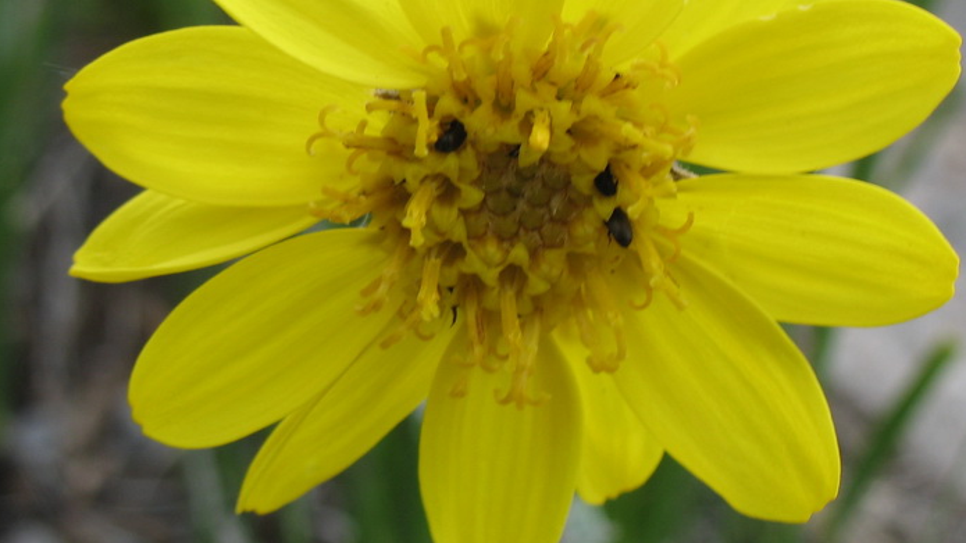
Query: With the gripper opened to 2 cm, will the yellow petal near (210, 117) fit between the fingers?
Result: Yes.
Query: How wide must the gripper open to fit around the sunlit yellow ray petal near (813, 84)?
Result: 0.9 cm.
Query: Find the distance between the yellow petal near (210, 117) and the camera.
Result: 8.8 cm.
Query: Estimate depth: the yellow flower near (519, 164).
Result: 9.3 cm.
